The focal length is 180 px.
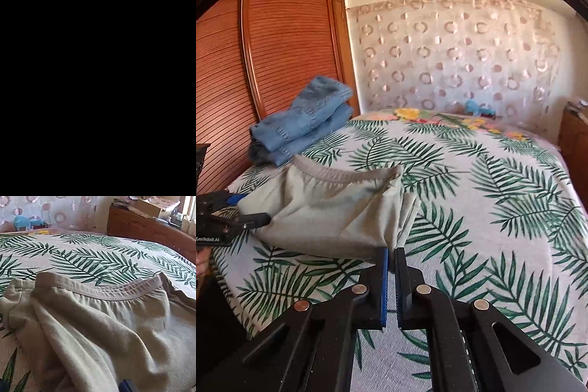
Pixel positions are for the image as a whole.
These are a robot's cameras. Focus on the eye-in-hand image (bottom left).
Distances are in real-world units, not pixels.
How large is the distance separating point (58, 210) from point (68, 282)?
2009 millimetres

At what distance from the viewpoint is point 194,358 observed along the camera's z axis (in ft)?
0.45

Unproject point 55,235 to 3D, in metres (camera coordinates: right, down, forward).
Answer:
(-0.087, -0.132, 0.382)

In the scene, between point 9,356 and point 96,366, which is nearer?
point 96,366

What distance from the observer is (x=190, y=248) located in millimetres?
1342

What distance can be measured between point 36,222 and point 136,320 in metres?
1.94

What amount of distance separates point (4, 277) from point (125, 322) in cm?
15.4

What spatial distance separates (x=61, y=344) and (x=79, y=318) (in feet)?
0.09

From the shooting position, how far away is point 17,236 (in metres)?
0.34

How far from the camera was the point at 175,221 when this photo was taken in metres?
1.70

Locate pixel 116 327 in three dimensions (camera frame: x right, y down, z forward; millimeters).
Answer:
(13, 23, 127)

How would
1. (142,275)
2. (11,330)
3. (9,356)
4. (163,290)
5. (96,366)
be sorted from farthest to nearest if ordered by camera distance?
(142,275)
(163,290)
(11,330)
(9,356)
(96,366)

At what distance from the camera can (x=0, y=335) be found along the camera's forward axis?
0.14m

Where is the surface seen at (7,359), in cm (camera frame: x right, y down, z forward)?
(-6.6, 4.7, 11.8)

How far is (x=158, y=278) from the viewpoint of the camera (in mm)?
213

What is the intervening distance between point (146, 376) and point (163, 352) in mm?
27

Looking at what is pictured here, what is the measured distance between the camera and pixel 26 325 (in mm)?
126

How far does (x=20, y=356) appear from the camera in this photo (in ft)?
0.40

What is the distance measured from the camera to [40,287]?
0.439 feet

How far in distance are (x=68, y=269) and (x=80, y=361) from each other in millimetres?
171

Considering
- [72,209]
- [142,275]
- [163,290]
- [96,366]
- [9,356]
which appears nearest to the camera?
[96,366]

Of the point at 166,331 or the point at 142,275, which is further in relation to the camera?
the point at 142,275

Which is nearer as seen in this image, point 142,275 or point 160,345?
point 160,345
